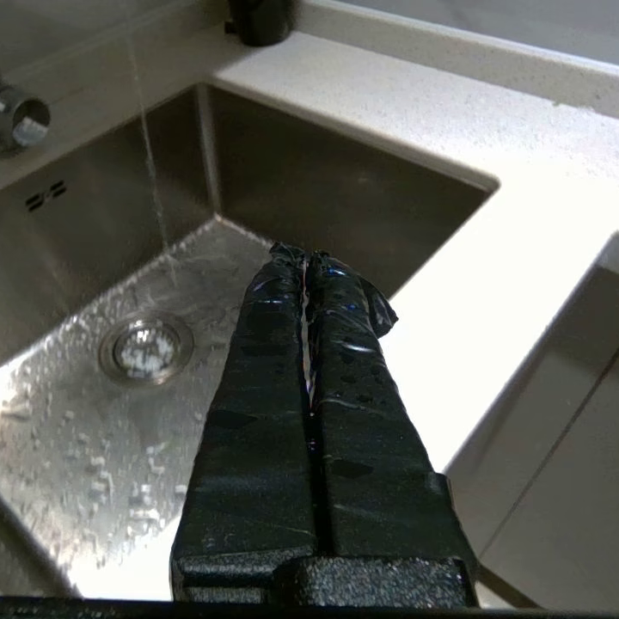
Operator: If the picture loses rows of pixels from its top, does the drain outlast the tap?
Robot: yes
Operator: Putting the drain and the tap in a lunchbox without changing their sideways order in the image, on which side does the tap end up: right or left?
Robot: left
Operator: Nudge the tap a little rightward in the picture: are the drain and the tap then further apart or closer together?
Robot: closer together
